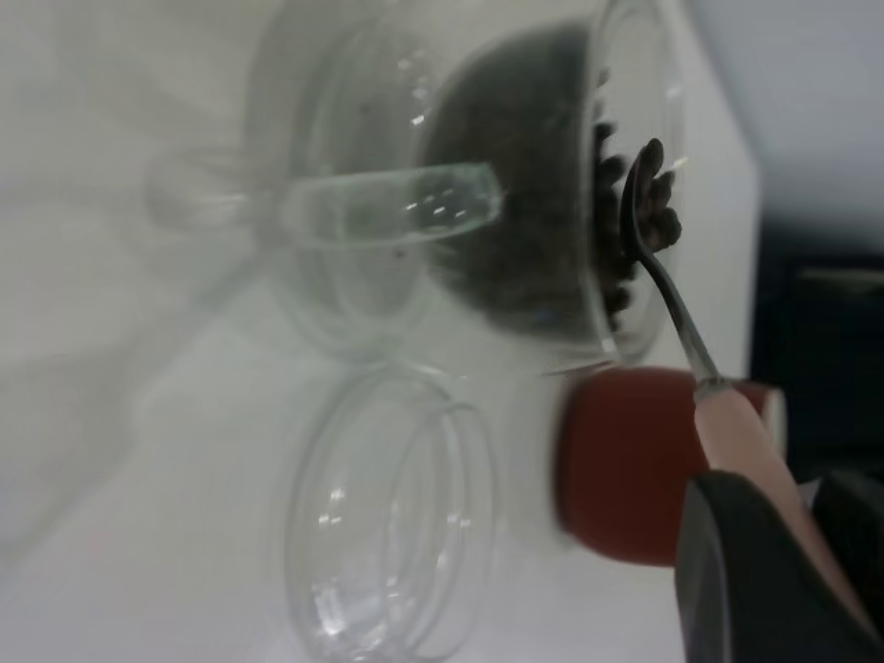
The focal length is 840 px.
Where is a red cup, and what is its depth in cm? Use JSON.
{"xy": [630, 452], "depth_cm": 36.6}
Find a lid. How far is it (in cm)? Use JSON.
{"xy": [391, 525], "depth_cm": 26.0}
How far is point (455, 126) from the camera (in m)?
0.20
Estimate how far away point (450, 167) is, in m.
0.20
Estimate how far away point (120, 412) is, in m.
0.17
